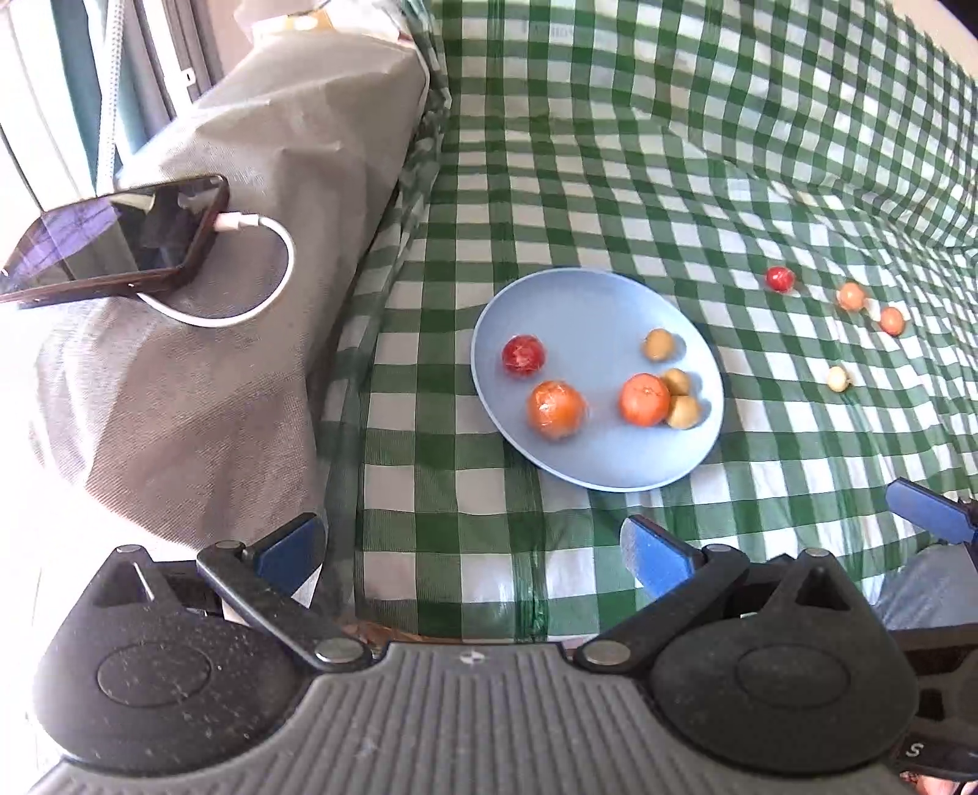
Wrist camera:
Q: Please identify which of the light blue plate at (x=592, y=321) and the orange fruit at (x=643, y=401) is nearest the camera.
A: The orange fruit.
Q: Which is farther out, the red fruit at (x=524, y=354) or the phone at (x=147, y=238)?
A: The red fruit.
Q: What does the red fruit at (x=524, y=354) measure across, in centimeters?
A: Roughly 3.1 centimeters.
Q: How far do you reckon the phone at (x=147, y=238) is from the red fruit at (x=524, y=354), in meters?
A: Roughly 0.248 meters.
